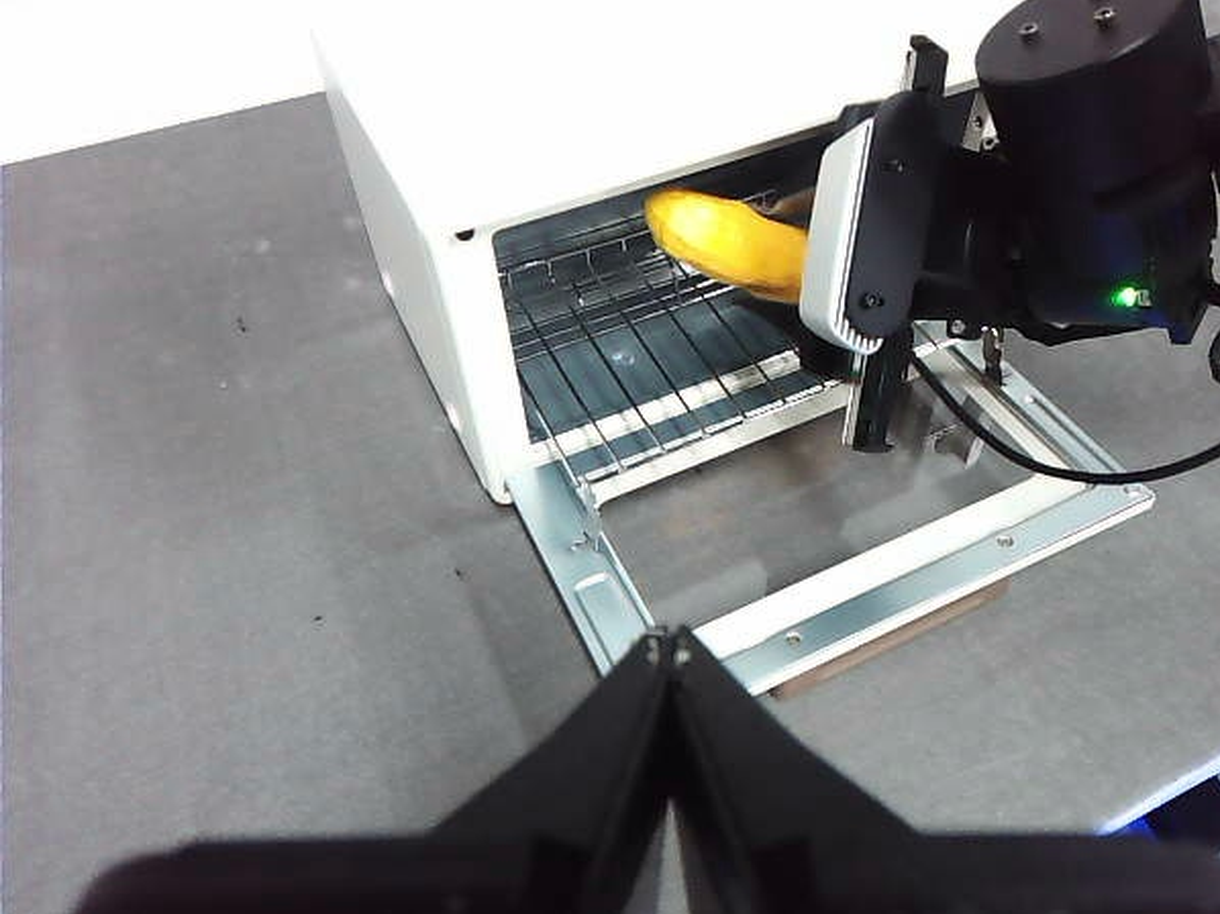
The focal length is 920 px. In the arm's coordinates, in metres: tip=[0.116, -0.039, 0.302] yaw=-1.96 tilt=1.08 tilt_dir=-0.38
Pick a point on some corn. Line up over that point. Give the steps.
Corn: pixel (727, 235)
Going straight down, the gripper lands: below the picture
Error right in the picture ≈ 0.021 m
Error up in the picture ≈ 0.257 m
Picture right, in the arm's axes = (cos(yaw), sin(yaw)) = (cos(-1.96), sin(-1.96)) = (-0.379, -0.925)
Picture up, in the arm's axes = (-sin(yaw), cos(yaw)) = (0.925, -0.379)
Move = error right × picture right + error up × picture up = 0.021 × (-0.379, -0.925) + 0.257 × (0.925, -0.379) = (0.230, -0.117) m
Goal = tip + move = (0.116, -0.039) + (0.230, -0.117) = (0.346, -0.156) m
Length of the move = √(0.230² + (-0.117)²) = 0.258 m
Lined up before moving (within 0.02 m)? 0.258 ≥ 0.02, so no
